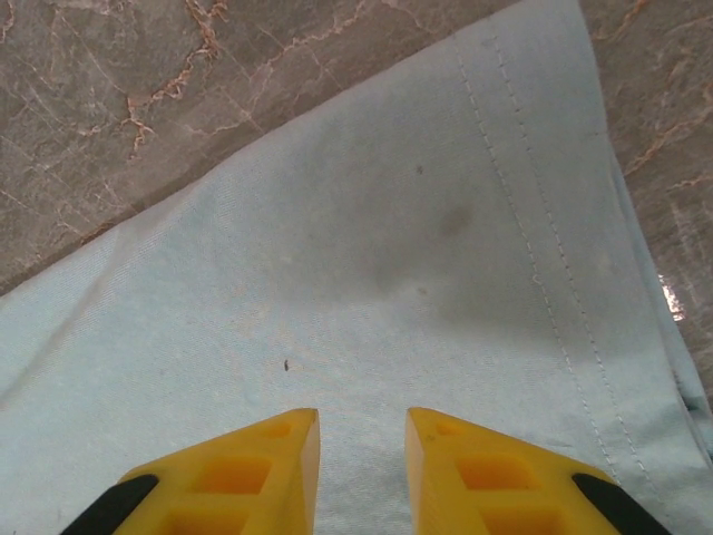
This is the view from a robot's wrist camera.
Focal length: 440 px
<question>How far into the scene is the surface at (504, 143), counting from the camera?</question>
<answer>0.098 m</answer>
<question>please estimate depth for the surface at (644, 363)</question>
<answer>0.109 m</answer>
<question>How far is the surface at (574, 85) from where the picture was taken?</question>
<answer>0.091 m</answer>
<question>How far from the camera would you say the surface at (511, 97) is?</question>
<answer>0.095 m</answer>
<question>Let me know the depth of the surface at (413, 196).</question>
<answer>0.107 m</answer>
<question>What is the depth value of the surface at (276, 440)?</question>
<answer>0.075 m</answer>
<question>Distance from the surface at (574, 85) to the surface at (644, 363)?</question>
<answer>0.070 m</answer>
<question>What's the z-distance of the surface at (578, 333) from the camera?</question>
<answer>0.110 m</answer>
